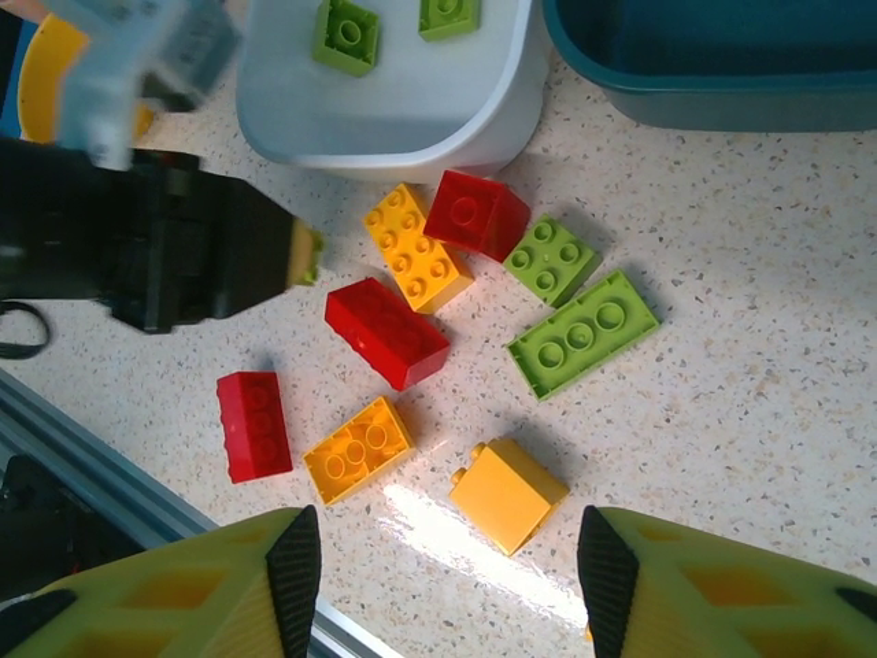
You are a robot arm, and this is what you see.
Prompt: Which sideways direction should the gripper take to line up with the red lego located at (373, 318)?
Response: Left.

Prompt: Straight-line from the fingertips, is the yellow lego located at (430, 273) further than 10 cm away?
Response: Yep.

Prompt: Is the end effector positioned to the left of the yellow brick located at (366, 444)?
Response: Nope.

